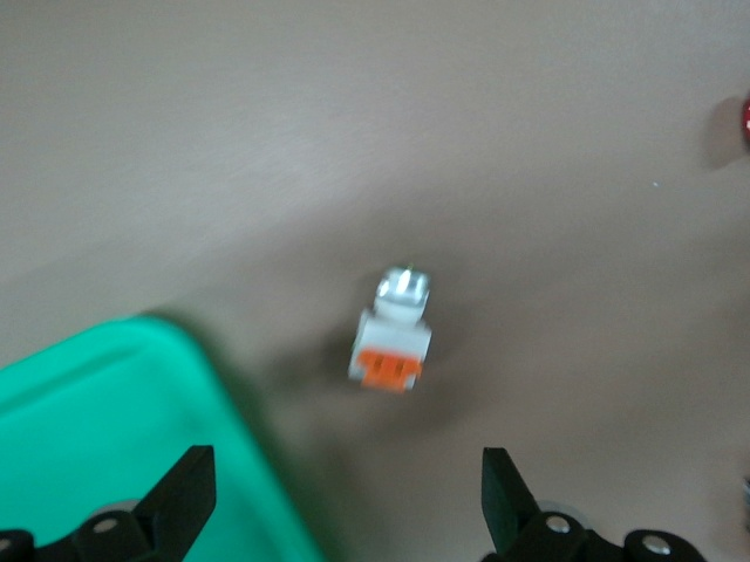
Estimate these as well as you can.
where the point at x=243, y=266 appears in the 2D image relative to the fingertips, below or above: above
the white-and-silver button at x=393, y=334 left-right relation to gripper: right
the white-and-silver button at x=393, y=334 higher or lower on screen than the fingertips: higher
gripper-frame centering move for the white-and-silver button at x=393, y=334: right: 18mm; up: 28mm
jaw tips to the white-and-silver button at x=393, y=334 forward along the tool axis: 88mm
